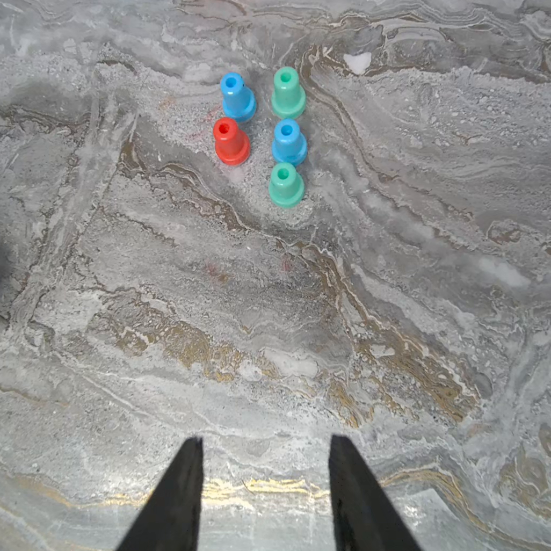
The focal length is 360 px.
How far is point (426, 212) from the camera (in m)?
0.26
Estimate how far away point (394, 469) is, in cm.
23.5
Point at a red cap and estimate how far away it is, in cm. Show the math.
Location: (229, 136)
Edge pixels: (229, 118), (234, 165)
Size in the image = sqrt((234 - 229)^2 + (165 - 118)^2) = 47 px
Physical size ≈ 3.3 cm
Distance from the camera = focal length * physical size / size in the image = 360 * 3.3 / 47 = 25.3 cm
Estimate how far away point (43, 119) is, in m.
0.31
